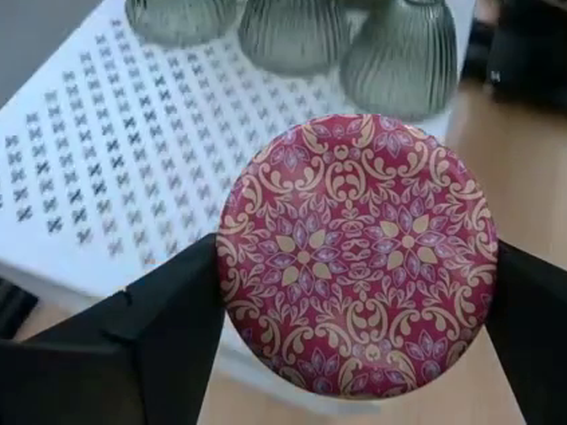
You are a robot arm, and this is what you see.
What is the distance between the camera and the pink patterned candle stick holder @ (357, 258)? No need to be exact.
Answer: 9 cm.
